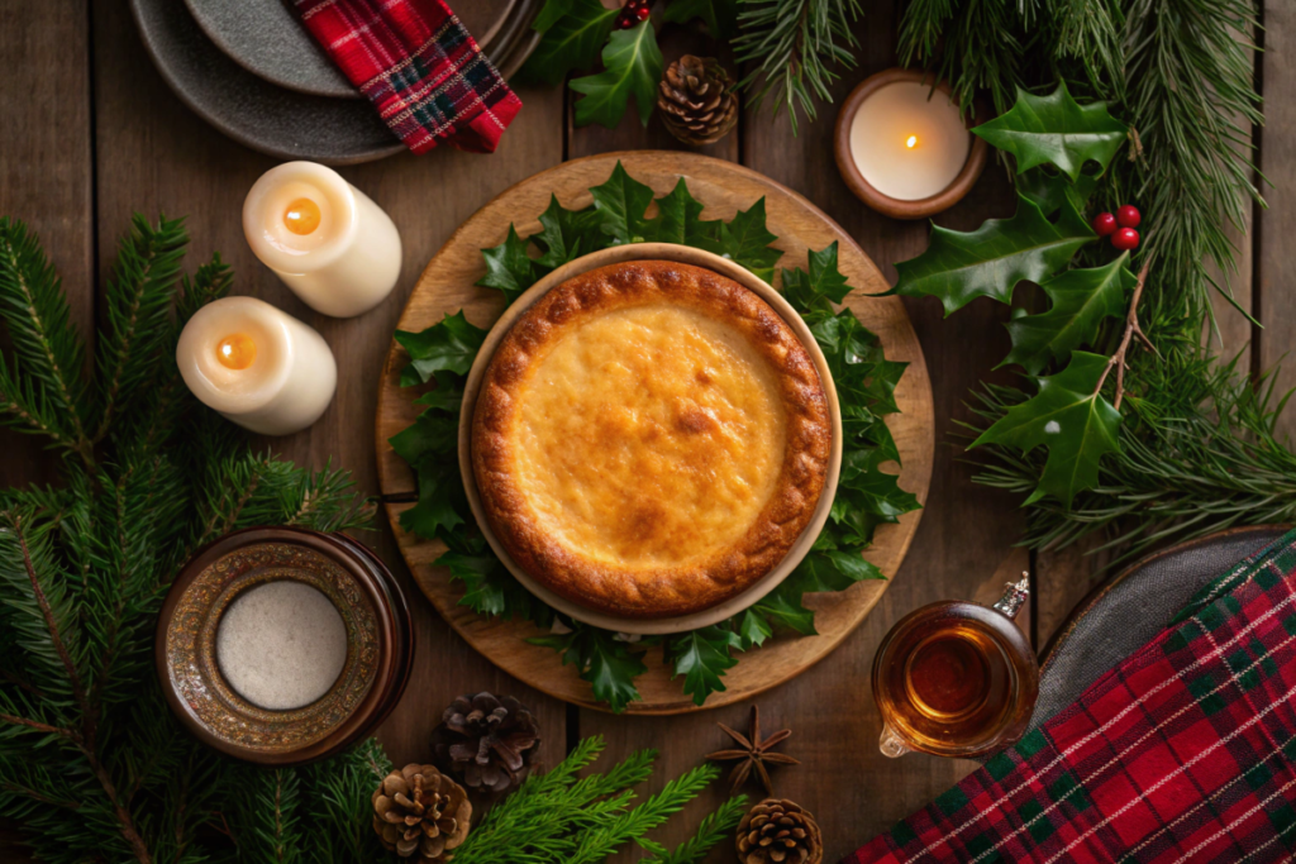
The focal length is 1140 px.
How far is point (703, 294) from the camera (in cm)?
56.5
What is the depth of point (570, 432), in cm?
56.8
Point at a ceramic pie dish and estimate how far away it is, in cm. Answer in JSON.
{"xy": [649, 438], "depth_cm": 56.3}
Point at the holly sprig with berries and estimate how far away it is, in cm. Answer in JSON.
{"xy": [1063, 275], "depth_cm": 58.4}
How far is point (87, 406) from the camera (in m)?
0.59
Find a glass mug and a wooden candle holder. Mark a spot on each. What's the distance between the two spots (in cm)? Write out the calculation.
Glass mug: at (957, 678), depth ≈ 60.0 cm
Wooden candle holder: at (868, 187), depth ≈ 61.4 cm
Difference in the image plane ≈ 26.4 cm
Depth difference = 61.4 - 60.0 = 1.4 cm
Distance = √(difference in the image plane² + depth difference²) = √(26.4² + 1.4²) = 26.4 cm
